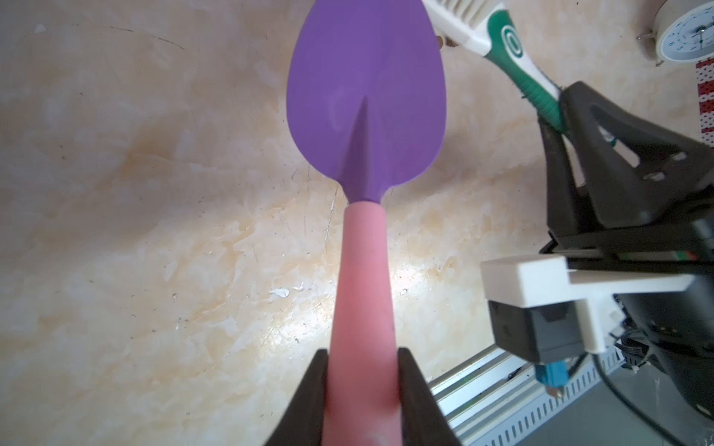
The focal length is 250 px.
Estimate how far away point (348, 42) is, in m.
0.119
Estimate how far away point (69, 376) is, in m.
0.192
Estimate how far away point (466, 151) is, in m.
0.285
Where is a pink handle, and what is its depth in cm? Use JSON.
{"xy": [363, 412], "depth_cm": 6.6}
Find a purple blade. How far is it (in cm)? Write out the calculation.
Location: (365, 81)
Opposite edges: (286, 101), (445, 101)
Size in pixels = 445 - 286 = 159 px
True size ~ 7.3 cm
Distance from the camera = focal length * true size / size in pixels = 250 * 7.3 / 159 = 11.5 cm
